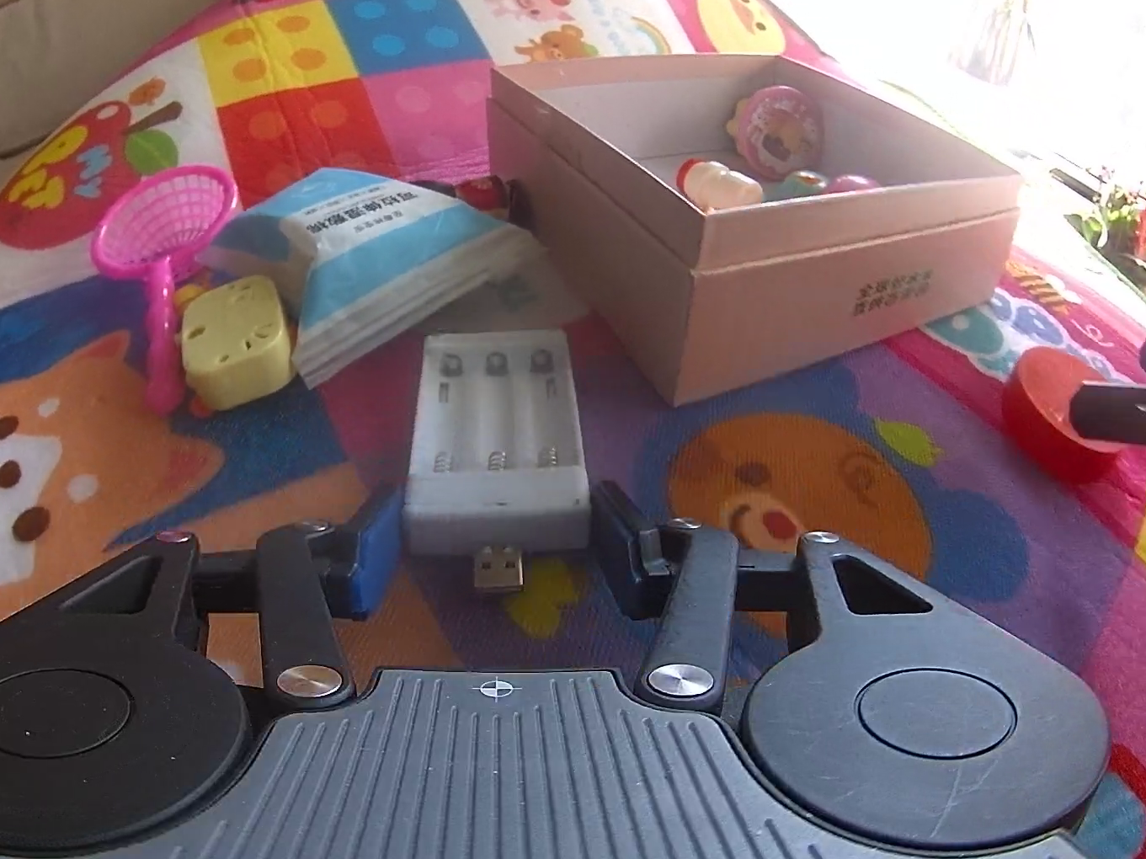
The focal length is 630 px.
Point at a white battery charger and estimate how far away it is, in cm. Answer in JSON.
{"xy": [497, 430], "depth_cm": 15.2}
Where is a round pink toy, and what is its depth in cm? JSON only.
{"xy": [779, 127], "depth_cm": 31.7}
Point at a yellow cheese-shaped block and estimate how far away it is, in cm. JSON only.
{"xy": [236, 342], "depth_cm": 19.3}
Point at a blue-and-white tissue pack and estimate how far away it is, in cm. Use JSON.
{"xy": [366, 262], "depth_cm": 20.6}
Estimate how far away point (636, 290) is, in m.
0.199
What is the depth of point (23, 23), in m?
0.735
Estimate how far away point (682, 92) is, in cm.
33.4
